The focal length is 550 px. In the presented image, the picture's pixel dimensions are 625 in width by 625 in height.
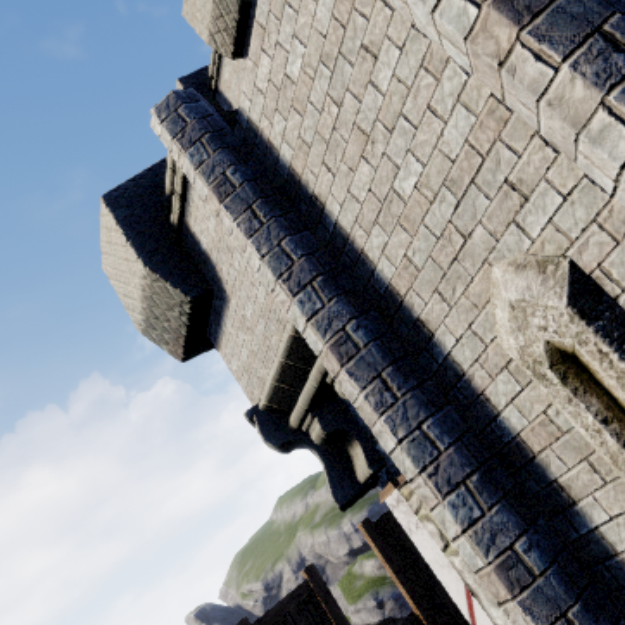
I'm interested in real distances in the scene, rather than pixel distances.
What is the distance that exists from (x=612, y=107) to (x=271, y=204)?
11.4ft

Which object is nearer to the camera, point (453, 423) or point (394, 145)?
point (394, 145)

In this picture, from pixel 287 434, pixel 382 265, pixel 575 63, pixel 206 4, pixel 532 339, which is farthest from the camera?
pixel 206 4

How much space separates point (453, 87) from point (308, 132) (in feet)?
5.54

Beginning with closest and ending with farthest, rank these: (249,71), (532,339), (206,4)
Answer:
(532,339) → (249,71) → (206,4)

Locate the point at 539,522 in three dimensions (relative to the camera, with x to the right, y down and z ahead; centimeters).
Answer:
(159, 144, 391)

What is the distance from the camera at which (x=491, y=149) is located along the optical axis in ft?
10.4

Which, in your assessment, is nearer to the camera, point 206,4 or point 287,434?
point 287,434

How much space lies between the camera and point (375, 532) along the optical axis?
7.97 meters

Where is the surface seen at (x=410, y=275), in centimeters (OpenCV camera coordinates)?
(77, -30, 426)

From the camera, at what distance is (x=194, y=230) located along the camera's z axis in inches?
246

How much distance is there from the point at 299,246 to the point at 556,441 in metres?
2.57

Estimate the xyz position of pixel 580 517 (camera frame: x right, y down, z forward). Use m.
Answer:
(1.83, 1.37, 3.77)

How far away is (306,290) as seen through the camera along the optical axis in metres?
4.75

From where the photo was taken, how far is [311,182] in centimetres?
488

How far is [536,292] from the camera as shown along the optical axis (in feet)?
10.4

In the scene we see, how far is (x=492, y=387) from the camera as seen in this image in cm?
399

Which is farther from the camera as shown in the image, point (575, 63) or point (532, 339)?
point (532, 339)

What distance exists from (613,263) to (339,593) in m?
57.6

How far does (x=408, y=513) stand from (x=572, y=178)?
137 inches

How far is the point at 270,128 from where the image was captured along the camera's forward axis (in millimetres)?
5100

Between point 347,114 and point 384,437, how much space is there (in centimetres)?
252

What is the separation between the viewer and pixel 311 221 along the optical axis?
16.8ft
